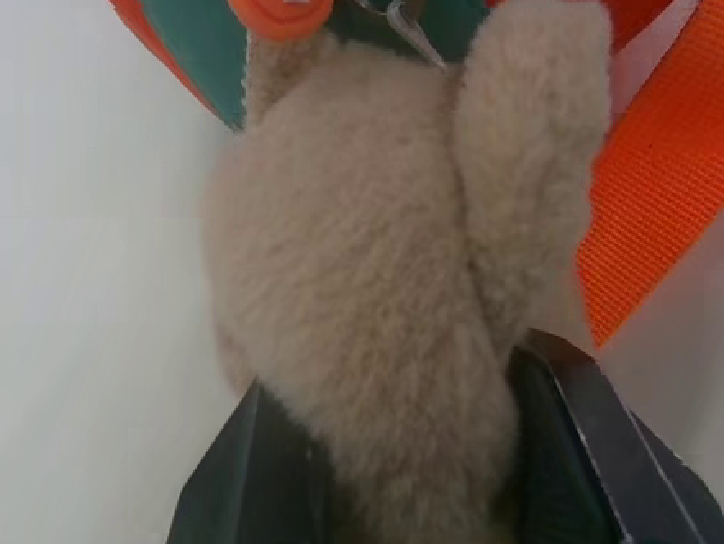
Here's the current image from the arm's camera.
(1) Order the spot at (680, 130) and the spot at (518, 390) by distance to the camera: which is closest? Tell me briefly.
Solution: The spot at (518, 390) is closer.
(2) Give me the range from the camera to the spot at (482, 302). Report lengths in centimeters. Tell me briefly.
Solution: The depth is 7.1 cm.
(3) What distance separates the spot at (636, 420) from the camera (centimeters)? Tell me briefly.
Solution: 6.6 cm.
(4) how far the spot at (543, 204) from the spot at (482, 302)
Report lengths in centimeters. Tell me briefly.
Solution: Estimated: 1.2 cm.
